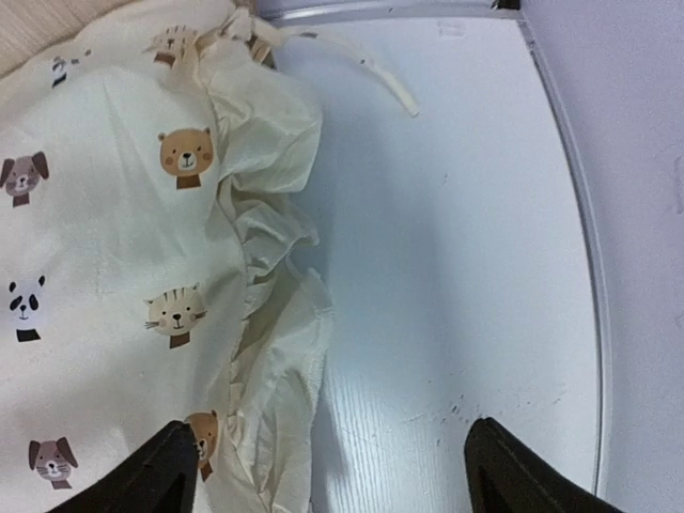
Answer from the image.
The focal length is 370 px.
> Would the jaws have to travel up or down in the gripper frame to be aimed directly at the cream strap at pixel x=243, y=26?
You'd move up.
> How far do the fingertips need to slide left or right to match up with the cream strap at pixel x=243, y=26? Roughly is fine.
Should be 2 in left.
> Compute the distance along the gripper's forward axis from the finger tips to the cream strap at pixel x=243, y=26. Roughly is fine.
About 7 in, forward only.
